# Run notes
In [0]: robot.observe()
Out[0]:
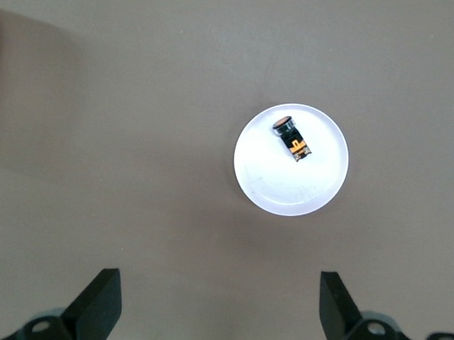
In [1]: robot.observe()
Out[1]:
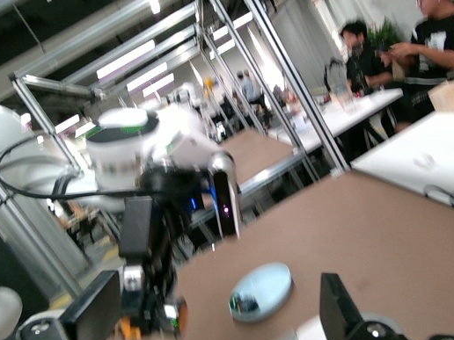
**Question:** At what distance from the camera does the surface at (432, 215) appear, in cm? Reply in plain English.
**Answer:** Around 82.3cm.

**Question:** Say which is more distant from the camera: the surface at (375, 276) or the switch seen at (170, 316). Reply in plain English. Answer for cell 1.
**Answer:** The more distant is the surface at (375, 276).

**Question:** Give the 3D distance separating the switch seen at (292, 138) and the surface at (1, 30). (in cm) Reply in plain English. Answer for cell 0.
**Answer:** About 50.6cm apart.

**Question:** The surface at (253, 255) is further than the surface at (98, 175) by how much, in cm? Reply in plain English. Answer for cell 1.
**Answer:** Around 71.2cm, I think.

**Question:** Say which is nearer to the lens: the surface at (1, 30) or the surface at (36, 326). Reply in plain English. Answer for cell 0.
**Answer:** The closer one is the surface at (36, 326).

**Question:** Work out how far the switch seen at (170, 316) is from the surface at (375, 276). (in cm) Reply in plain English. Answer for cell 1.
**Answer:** roughly 53.6cm

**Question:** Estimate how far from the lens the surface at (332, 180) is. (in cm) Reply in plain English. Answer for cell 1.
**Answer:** Depth: 140.5cm.

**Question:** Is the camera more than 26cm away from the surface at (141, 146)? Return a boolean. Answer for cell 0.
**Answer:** True

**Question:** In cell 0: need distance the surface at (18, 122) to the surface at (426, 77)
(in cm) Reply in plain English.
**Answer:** About 68.0cm apart.

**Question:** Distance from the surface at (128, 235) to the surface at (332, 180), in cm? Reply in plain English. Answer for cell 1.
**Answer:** Roughly 115.6cm in a straight line.

